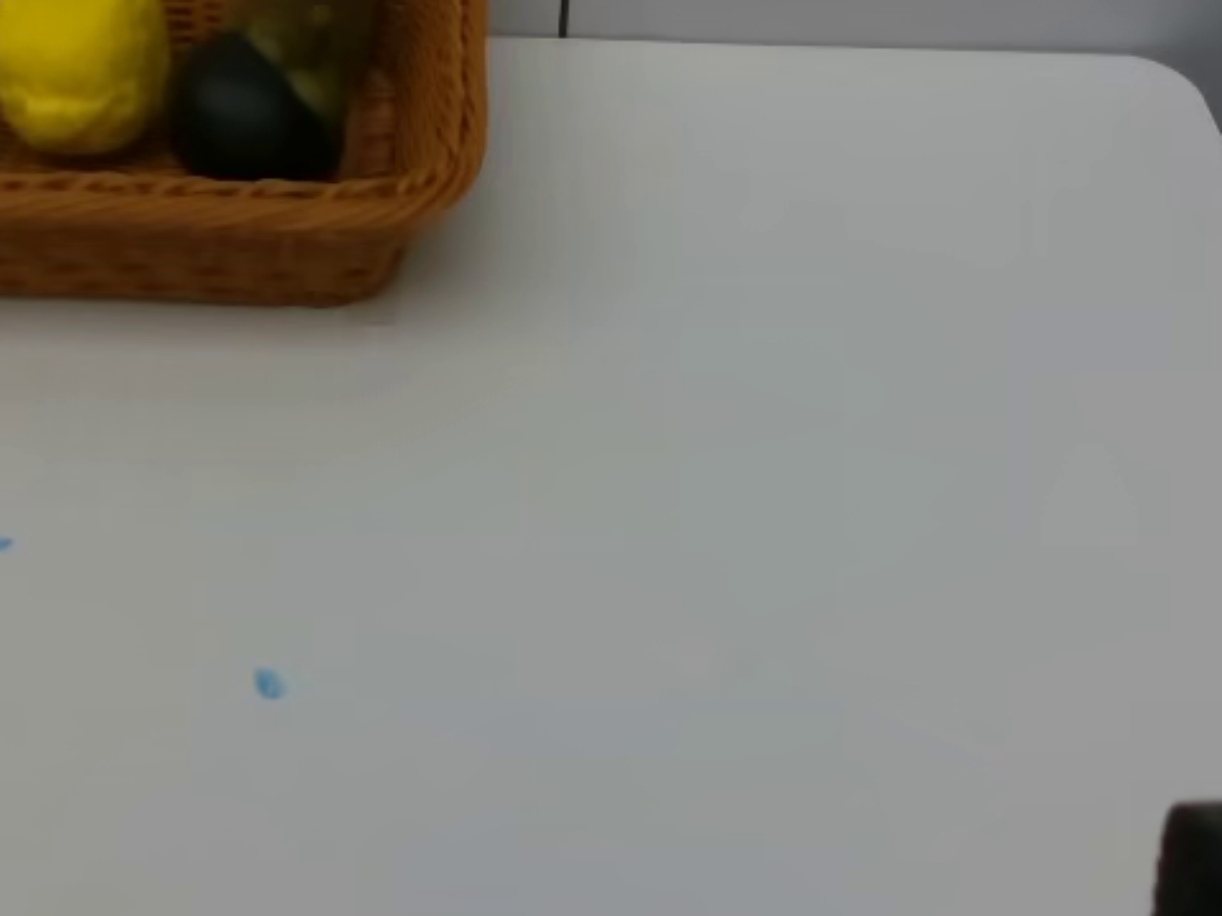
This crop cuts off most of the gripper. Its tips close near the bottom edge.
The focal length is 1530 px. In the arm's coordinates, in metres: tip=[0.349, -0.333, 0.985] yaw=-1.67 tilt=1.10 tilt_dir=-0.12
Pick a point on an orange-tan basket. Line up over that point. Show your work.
Orange-tan basket: at (82, 230)
Spot straight below the gripper: below the picture
Error right in the picture ≈ -0.138 m
Error up in the picture ≈ 0.341 m
Picture right, in the arm's axes = (cos(yaw), sin(yaw)) = (cos(-1.67), sin(-1.67)) = (-0.099, -0.995)
Picture up, in the arm's axes = (-sin(yaw), cos(yaw)) = (0.995, -0.099)
Move = error right × picture right + error up × picture up = -0.138 × (-0.099, -0.995) + 0.341 × (0.995, -0.099) = (0.353, 0.104) m
Target = tip + move = (0.349, -0.333) + (0.353, 0.104) = (0.702, -0.229) m
Distance to move = √(0.353² + 0.104²) = 0.368 m
Lined up already (within 0.02 m)? 0.368 ≥ 0.02, so no
